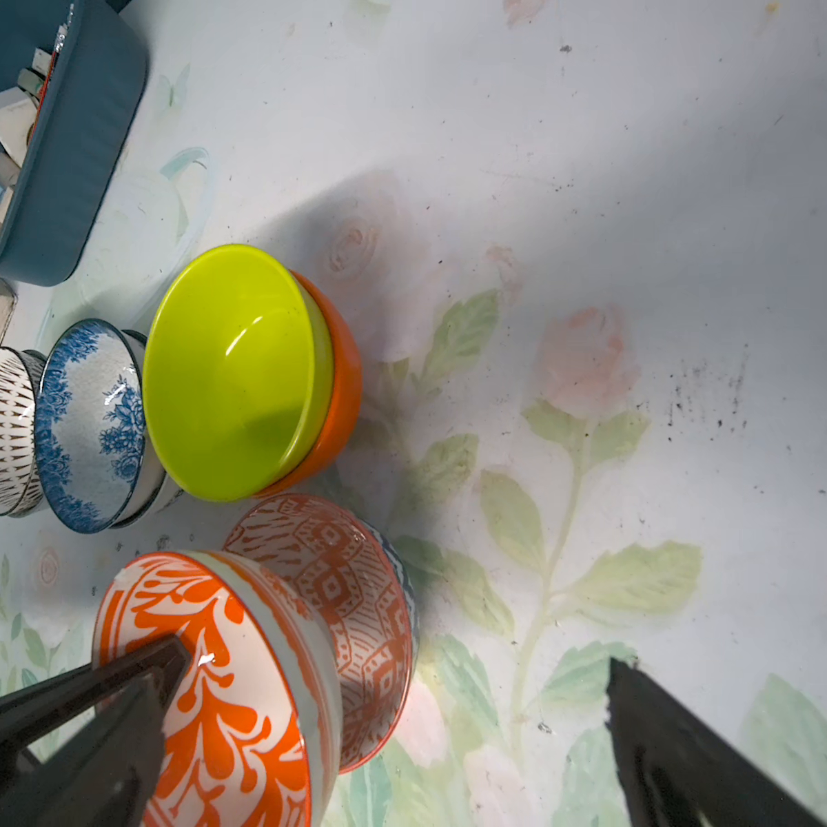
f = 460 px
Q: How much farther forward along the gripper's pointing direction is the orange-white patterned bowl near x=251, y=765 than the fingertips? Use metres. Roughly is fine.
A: 0.04m
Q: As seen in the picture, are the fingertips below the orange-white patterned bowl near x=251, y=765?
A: no
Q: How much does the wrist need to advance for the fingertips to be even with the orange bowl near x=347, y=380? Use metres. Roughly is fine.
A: 0.14m
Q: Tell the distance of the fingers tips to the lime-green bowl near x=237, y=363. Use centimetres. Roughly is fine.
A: 20cm
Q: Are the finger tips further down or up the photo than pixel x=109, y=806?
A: up
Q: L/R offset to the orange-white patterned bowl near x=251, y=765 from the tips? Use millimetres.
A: left: 47mm
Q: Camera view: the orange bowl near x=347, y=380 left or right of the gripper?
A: left
